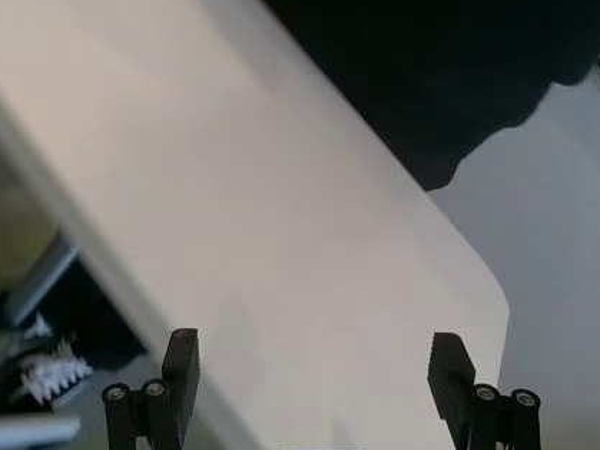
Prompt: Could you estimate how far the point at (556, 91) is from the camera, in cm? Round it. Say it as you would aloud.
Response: One hundred sixteen centimetres.

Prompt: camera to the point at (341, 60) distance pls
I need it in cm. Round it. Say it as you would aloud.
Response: Fifty-six centimetres.

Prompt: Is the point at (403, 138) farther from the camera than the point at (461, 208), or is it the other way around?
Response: The point at (461, 208).

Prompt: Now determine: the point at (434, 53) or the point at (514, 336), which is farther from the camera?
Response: The point at (514, 336).

